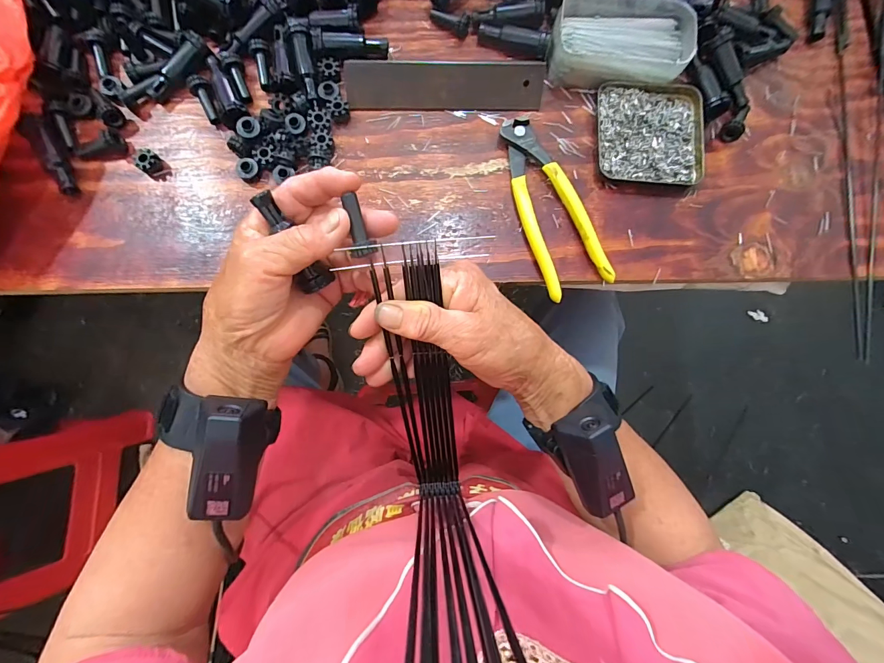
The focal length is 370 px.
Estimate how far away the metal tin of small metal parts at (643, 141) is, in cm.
34.5
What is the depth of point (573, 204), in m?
0.32
